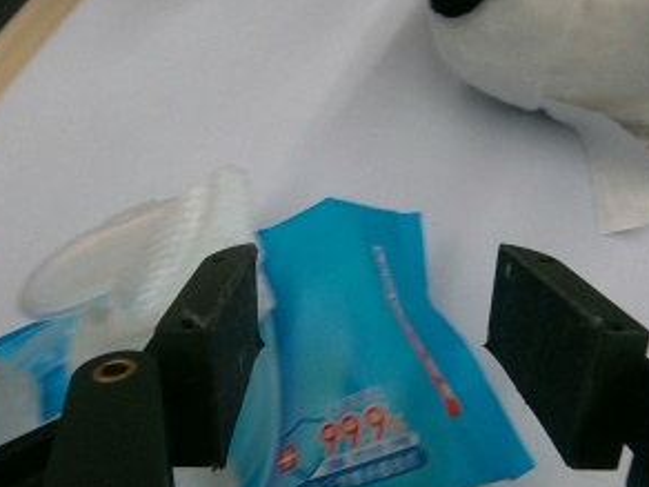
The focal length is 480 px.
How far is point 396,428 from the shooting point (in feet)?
0.46

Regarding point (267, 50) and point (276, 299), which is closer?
point (276, 299)

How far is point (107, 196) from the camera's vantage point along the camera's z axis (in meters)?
0.29

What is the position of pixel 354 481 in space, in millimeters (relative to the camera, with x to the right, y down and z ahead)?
(8, 66, 133)

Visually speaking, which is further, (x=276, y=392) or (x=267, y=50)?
(x=267, y=50)

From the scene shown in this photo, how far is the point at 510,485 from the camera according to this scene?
0.597 ft

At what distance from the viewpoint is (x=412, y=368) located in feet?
0.49

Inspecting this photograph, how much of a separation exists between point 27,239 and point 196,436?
0.27 meters

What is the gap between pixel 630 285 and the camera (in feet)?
0.67

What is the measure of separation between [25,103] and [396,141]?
0.870ft

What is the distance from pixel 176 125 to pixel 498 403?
24.1cm

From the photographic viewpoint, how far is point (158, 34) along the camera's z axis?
13.36 inches

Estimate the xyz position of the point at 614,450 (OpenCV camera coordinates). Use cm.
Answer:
(4.6, 3.3, 7.4)

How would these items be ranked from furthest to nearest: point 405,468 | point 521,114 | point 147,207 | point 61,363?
point 147,207 → point 521,114 → point 61,363 → point 405,468

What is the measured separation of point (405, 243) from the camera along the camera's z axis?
20.1cm

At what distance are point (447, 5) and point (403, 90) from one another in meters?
0.06

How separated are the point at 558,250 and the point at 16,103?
0.36 m

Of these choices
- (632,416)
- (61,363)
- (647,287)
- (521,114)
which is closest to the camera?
(632,416)

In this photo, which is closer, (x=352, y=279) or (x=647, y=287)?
(x=352, y=279)

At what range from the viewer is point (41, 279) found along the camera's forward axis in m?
0.21

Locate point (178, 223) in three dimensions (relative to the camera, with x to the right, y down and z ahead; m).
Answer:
(-0.046, -0.006, 0.154)

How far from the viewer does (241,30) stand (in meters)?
0.32

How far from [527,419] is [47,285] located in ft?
0.67
